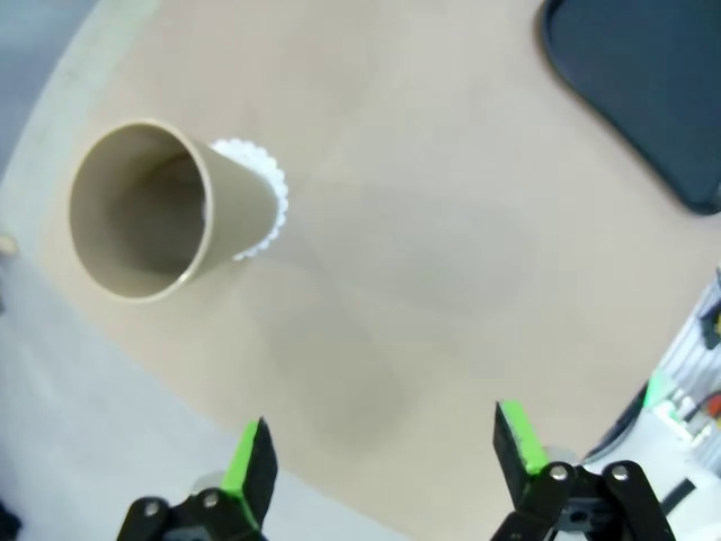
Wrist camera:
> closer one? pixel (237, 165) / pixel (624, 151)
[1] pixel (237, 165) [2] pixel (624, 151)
[1]
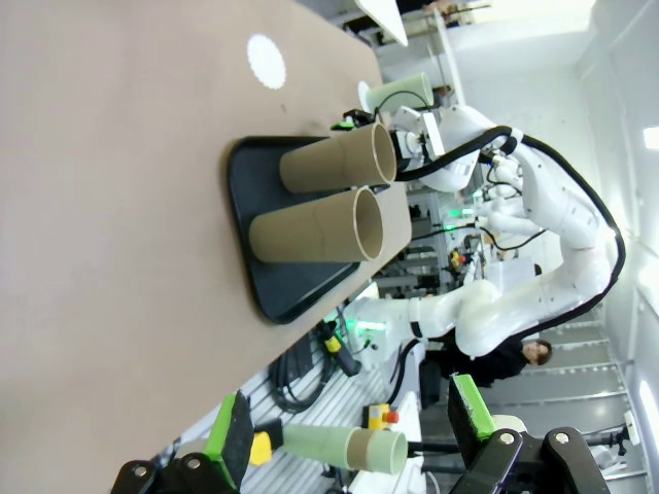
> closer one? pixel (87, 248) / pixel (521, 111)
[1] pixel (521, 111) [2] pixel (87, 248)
[2]
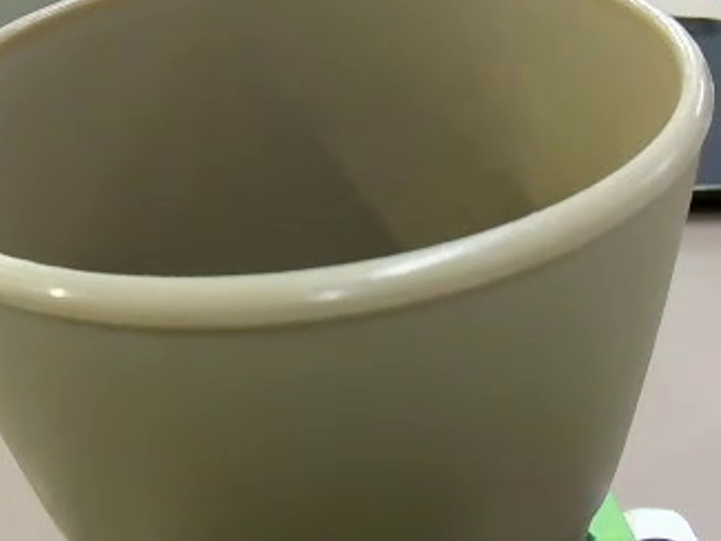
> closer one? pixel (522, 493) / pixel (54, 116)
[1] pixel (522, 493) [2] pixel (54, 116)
[1]
